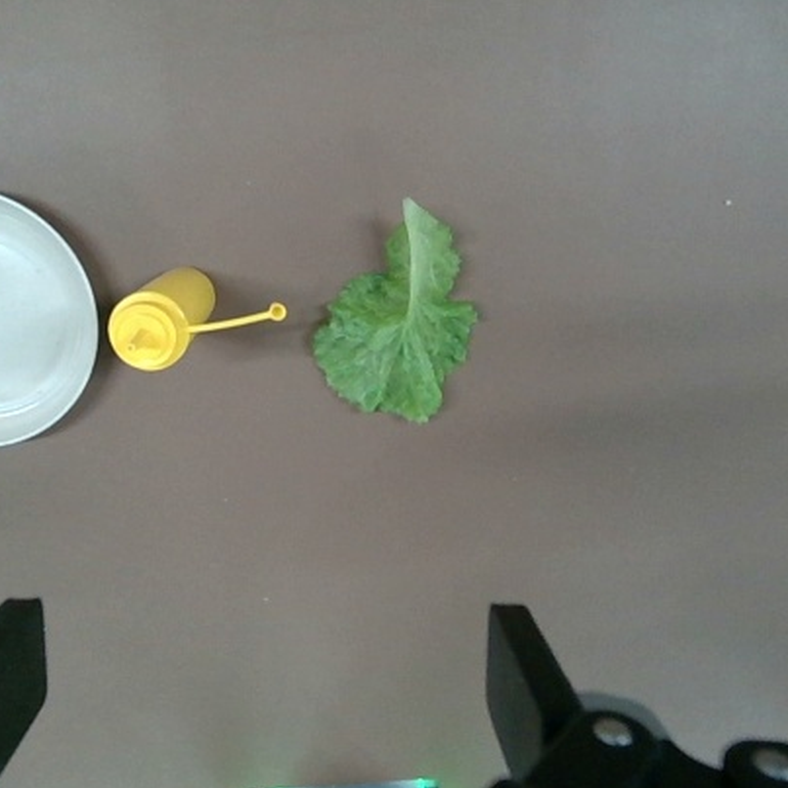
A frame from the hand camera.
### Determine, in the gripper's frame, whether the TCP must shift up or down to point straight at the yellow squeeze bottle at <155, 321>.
The gripper should go up.

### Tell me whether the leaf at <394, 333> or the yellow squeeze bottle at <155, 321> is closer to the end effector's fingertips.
The yellow squeeze bottle sits closer.

